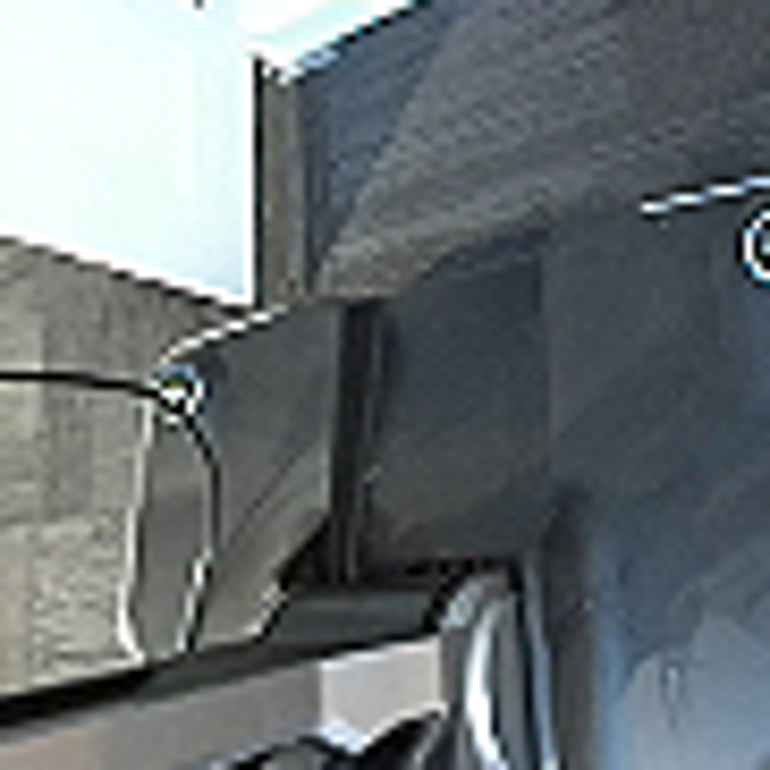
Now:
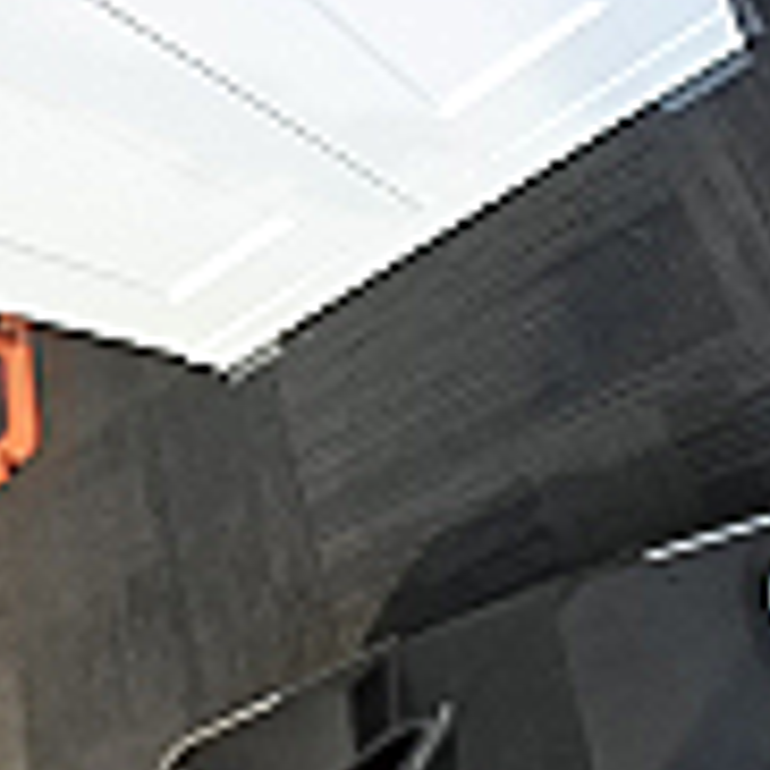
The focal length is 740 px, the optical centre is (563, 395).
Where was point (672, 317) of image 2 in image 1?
[722, 70]
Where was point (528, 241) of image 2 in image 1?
out of view
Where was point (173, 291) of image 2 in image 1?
out of view
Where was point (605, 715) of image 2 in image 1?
[570, 338]
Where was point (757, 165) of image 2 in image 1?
out of view
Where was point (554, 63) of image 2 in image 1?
out of view
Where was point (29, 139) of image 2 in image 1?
out of view
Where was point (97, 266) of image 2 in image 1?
out of view
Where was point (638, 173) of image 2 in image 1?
out of view
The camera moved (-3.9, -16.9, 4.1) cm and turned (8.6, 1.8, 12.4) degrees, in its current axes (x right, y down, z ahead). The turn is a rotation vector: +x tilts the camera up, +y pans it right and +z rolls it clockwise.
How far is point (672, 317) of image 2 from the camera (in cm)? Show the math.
In image 1: (722, 70)
Lens distortion: small
Without the rotation = (722, 70) rotated by (-8.6, -1.8, -12.4) degrees = (633, 174)
Shift in y = 174 − 317 = -143 px
Pixels from centre = 174 − 395 = -221 px
Depth = (focal length × move down − pixels from centre × move ahead) / shift = (740 × (-16.9) − (-221) × 4.1) / (-143) = (-12506 − (-906.1)) / (-143) = -11599.9 / (-143) = 81.1 cm
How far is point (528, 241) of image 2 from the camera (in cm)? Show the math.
In image 1: out of view, so can't triangulate
Depth by eye ≈ 88.5 cm
